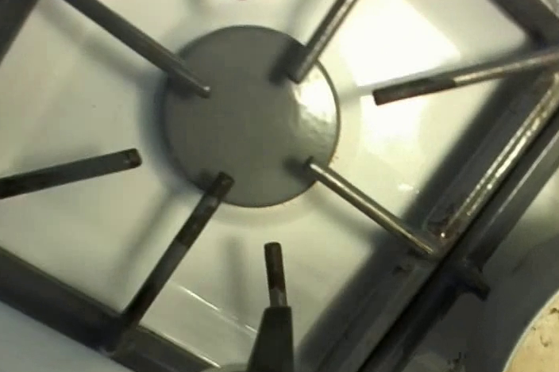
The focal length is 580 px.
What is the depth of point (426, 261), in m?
0.286
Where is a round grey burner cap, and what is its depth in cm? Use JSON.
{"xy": [248, 132], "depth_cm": 26.2}
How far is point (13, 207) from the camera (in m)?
0.266
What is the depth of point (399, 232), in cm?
26.3
